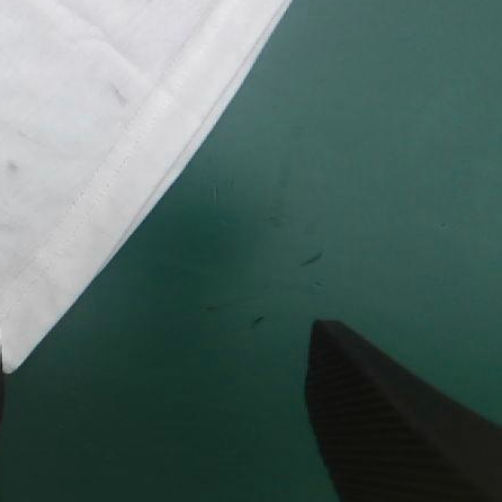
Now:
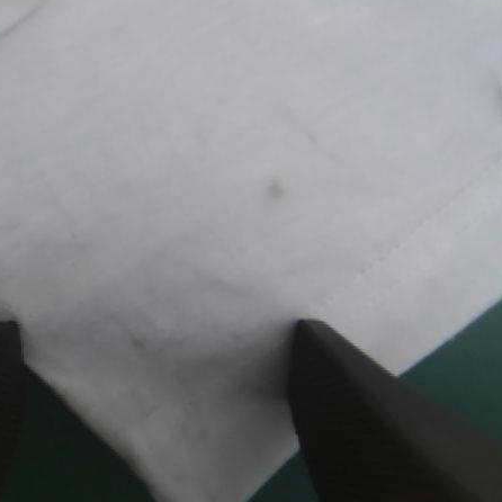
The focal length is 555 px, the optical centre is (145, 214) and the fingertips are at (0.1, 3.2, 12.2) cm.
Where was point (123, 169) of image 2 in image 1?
out of view
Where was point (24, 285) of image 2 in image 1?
out of view
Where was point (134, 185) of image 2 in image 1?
out of view
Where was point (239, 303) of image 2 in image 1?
[12, 234]
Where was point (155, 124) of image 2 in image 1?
out of view
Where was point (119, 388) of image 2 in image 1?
out of view
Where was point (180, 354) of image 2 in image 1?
out of view
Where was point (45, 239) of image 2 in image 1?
out of view
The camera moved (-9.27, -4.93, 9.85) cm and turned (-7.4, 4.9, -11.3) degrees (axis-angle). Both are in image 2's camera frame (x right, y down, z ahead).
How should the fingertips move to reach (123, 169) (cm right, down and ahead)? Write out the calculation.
Match in image 1: out of view, so can't triangulate
Depth ≈ 11.0 cm
Right of the camera = (x − centre x) × depth ÷ focal length = (123 − 145) × 11.0 ÷ 555 = -0.4 cm
Down from the camera = (y − centre y) × depth ÷ focal length = (169 − 214) × 11.0 ÷ 555 = -0.9 cm
Offset = (right, down, depth) − fingertips = (-0.4, -0.9, 11.0) − (0.1, 3.2, 12.2) = (-0.5, -4.1, -1.2) cm
Between the fingers? no
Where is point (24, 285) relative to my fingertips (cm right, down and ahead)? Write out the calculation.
Match in image 1: out of view, so can't triangulate
Depth ≈ 11.4 cm
Right of the camera = (x − centre x) × depth ÷ focal length = (24 − 145) × 11.4 ÷ 555 = -2.5 cm
Down from the camera = (y − centre y) × depth ÷ focal length = (285 − 214) × 11.4 ÷ 555 = 1.5 cm
Offset = (right, down, depth) − fingertips = (-2.5, 1.5, 11.4) − (0.1, 3.2, 12.2) = (-2.6, -1.7, -0.8) cm
Between the fingers? no
